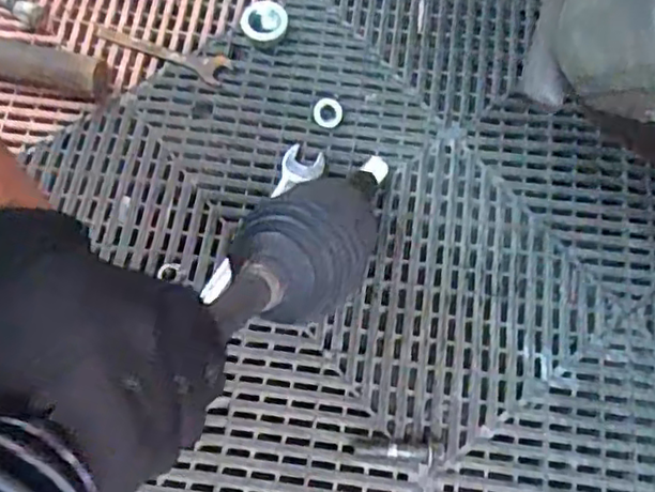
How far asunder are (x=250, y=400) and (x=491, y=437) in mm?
174

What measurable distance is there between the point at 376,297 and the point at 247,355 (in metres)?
0.11

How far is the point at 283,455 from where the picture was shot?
0.49 m

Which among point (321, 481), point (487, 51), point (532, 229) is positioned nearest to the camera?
point (321, 481)

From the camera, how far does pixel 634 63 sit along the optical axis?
17.6 cm

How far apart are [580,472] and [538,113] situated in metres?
0.28

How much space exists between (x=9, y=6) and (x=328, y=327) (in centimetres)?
40.6

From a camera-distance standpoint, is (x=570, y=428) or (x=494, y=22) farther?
(x=494, y=22)

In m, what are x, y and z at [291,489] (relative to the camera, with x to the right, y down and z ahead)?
(-0.025, 0.167, 0.477)

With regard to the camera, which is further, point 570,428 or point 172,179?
point 172,179

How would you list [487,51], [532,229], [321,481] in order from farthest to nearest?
[487,51] → [532,229] → [321,481]

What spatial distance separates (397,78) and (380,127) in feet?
0.17

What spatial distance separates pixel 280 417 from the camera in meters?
0.50

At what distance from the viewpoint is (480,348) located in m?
0.52

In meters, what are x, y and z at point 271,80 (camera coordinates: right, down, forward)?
(-0.048, -0.142, 0.598)

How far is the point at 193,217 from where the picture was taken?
561 mm

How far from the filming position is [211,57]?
0.61m

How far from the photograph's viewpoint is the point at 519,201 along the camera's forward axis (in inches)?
22.21

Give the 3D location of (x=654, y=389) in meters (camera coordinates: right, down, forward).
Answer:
(0.238, 0.105, 0.506)

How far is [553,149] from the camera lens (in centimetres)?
56.8

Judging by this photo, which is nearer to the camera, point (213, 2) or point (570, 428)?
point (570, 428)

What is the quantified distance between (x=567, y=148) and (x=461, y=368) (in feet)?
0.67

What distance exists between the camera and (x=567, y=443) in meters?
0.49
